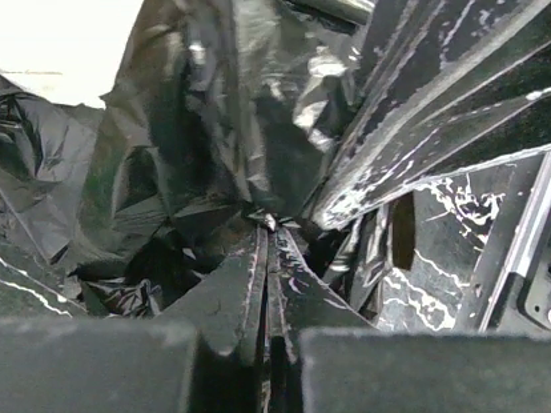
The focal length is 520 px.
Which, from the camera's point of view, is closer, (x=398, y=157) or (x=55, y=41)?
(x=398, y=157)

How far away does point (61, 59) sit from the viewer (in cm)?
28.5

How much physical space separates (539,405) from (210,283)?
0.238 ft

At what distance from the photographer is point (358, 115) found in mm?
113

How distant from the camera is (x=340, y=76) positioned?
0.111m

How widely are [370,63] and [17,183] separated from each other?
0.300 metres

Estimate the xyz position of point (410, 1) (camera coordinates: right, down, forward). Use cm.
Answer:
(2.6, -3.9, 9.7)

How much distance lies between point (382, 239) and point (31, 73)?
254 mm

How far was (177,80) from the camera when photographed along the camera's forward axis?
0.114m

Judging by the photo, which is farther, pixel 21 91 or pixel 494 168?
pixel 494 168

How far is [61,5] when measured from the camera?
0.285 metres

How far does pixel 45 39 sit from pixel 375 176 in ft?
0.760

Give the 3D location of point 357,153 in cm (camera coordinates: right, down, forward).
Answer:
(1.8, -1.2, 11.3)

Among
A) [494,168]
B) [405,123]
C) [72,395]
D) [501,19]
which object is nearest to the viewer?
[72,395]

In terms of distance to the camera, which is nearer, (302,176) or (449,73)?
(449,73)

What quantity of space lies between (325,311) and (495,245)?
454 mm

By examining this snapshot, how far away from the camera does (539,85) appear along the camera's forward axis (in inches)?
4.22

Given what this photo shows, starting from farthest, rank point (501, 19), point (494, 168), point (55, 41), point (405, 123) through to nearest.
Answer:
point (494, 168)
point (55, 41)
point (405, 123)
point (501, 19)

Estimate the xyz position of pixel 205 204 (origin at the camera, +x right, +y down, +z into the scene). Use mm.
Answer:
(-17, -1, 129)

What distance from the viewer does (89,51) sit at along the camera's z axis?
292mm

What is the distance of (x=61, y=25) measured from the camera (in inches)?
11.15

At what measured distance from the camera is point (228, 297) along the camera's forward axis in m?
0.090

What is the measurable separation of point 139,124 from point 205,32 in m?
0.026
